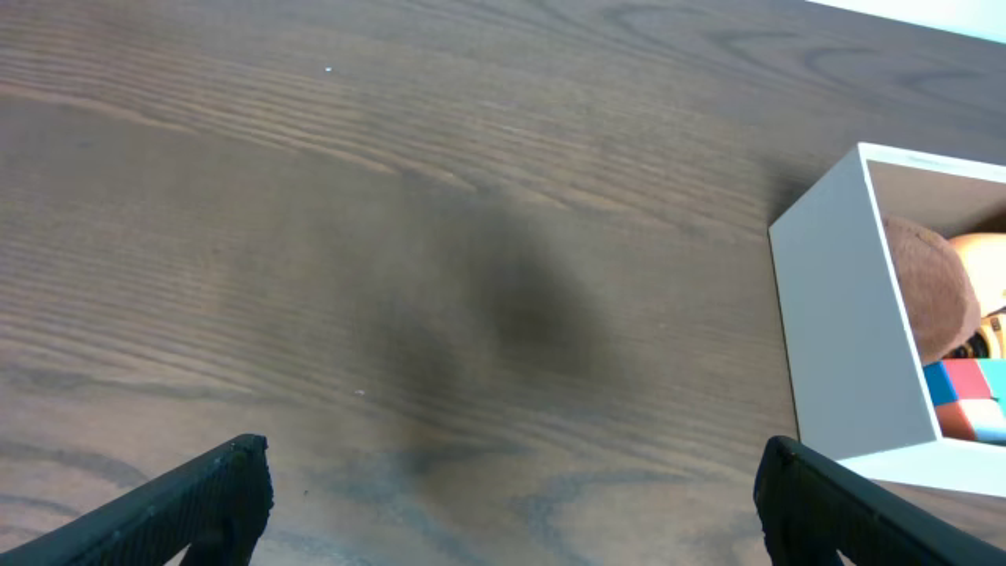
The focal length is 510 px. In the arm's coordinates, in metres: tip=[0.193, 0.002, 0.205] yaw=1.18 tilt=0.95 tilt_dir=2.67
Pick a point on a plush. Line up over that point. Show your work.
Plush: pixel (937, 293)
Where the gripper would land: (454, 523)
Offset right in the image ≈ 0.274 m
Offset up in the image ≈ 0.124 m
Image right, in the arm's axes = (cos(yaw), sin(yaw)) = (cos(1.18), sin(1.18)) = (0.381, 0.925)
Image up, in the arm's axes = (-sin(yaw), cos(yaw)) = (-0.925, 0.381)
Move = offset right * image right + offset up * image up = 0.274 * (0.381, 0.925) + 0.124 * (-0.925, 0.381) = (-0.010, 0.301) m
Goal = tip + move = (0.193, 0.002) + (-0.010, 0.301) = (0.183, 0.303) m
Length of the move = sqrt((-0.010)^2 + 0.301^2) = 0.301 m
Lined up before the move (within 0.02 m)? 0.301 >= 0.02, so no
